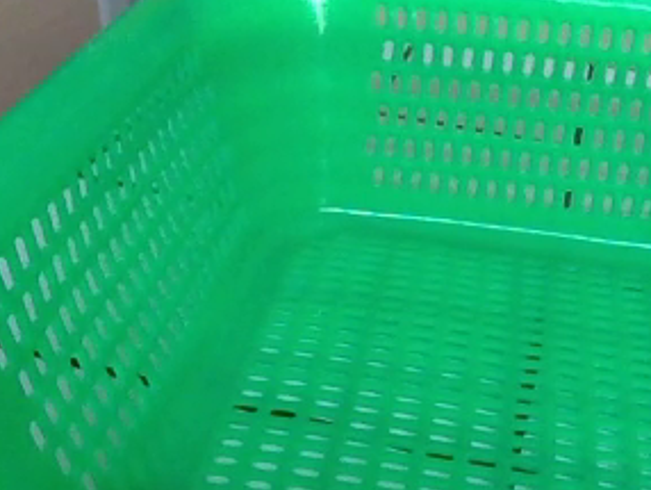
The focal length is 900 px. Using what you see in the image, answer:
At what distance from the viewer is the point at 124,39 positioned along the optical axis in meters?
0.253

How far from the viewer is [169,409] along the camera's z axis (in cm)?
25.7

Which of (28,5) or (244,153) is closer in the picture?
(244,153)

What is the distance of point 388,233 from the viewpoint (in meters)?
0.337

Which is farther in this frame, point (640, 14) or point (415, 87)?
point (415, 87)

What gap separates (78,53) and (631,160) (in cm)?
19.4

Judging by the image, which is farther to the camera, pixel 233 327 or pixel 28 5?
pixel 28 5

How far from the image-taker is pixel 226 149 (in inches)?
11.90

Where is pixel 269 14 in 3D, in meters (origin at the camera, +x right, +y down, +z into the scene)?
(-0.019, -0.077, 0.302)

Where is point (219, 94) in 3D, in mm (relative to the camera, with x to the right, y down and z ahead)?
(-34, -49, 294)

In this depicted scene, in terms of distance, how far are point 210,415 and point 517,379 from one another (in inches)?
3.68

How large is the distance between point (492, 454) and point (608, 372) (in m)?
0.053

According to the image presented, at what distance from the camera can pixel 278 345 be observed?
288mm

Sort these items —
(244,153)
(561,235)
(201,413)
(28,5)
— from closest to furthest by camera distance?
(201,413) < (244,153) < (561,235) < (28,5)

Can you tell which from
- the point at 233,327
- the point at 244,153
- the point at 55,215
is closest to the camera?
the point at 55,215

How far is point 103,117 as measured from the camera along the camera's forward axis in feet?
0.769

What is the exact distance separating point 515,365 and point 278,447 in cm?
8.0

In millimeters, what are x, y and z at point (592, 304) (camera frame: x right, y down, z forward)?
(92, 20, 306)

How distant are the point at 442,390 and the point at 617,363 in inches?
2.31

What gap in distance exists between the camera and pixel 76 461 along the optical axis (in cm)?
21.8

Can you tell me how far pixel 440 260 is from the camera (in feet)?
1.065

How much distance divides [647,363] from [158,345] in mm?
152

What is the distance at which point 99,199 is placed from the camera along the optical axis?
0.232 meters
